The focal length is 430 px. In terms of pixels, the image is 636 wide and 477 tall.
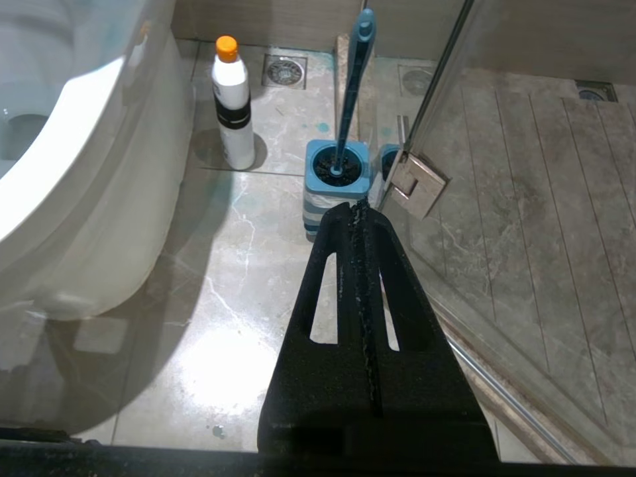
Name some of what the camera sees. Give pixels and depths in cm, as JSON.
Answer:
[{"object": "white bottle", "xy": [233, 110], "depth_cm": 64.9}]

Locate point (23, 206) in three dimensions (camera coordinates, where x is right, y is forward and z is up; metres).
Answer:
(-0.225, 0.320, 0.025)

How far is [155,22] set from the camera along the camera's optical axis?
439 mm

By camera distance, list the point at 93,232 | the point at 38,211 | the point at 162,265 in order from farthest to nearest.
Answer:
the point at 162,265 > the point at 93,232 > the point at 38,211

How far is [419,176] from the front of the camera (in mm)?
472

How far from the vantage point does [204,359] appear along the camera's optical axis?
0.63 metres

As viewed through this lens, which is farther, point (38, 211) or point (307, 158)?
point (307, 158)

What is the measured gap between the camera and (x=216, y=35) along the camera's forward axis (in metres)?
0.89

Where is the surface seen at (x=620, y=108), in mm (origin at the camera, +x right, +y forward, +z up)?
(221, 313, 95)

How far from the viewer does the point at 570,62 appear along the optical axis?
301 mm

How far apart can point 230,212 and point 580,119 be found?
54.7 cm

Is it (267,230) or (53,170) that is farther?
(267,230)

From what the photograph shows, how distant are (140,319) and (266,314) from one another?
19.5 centimetres

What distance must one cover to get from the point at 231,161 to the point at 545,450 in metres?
0.64

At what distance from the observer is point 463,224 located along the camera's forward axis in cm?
47.5

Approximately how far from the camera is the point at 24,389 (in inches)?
23.80

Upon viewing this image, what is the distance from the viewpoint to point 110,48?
1.251ft

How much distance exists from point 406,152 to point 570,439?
432 millimetres
